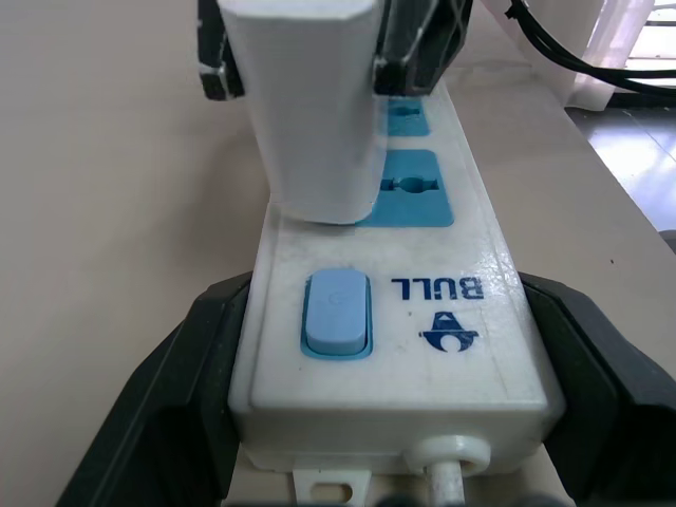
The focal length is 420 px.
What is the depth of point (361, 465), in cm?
8.6
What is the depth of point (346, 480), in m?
0.088
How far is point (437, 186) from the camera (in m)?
0.109
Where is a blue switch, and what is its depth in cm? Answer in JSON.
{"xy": [336, 322], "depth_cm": 7.6}
